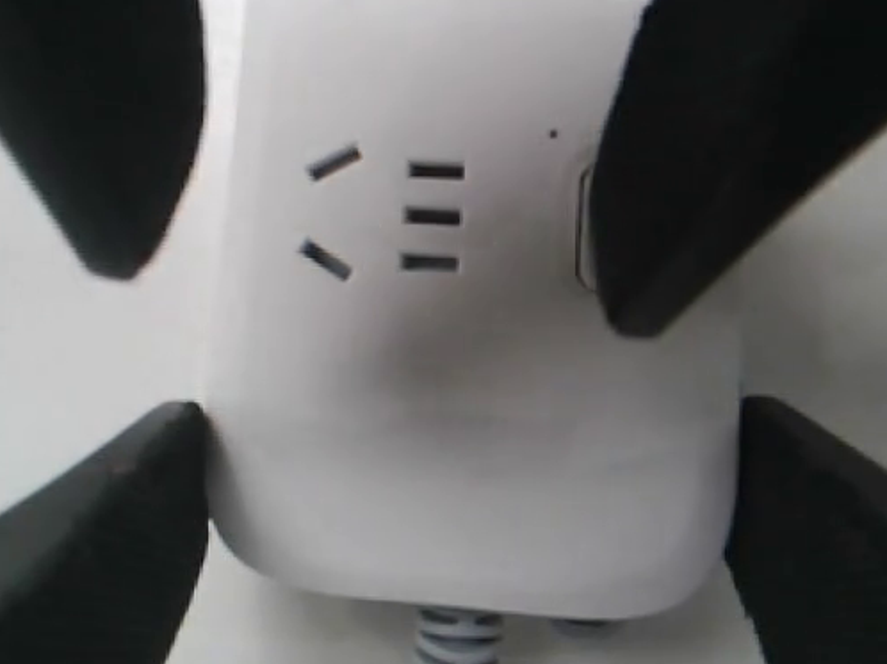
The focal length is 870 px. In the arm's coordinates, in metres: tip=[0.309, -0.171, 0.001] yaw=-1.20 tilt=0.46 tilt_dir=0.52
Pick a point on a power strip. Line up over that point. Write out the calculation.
Power strip: pixel (442, 433)
Where the gripper would land: (473, 498)
Error right in the image ≈ -0.003 m
Error up in the image ≈ 0.010 m
Image right, in the arm's axes = (cos(yaw), sin(yaw)) = (cos(-1.20), sin(-1.20)) = (0.362, -0.932)
Image up, in the arm's axes = (-sin(yaw), cos(yaw)) = (0.932, 0.362)
Move = error right × image right + error up × image up = -0.003 × (0.362, -0.932) + 0.010 × (0.932, 0.362) = (0.008, 0.006) m
Goal = tip + move = (0.309, -0.171) + (0.008, 0.006) = (0.317, -0.165) m
Distance to move = √(0.008² + 0.006²) = 0.010 m
Lined up already (within 0.02 m)? 0.010 < 0.02, so yes
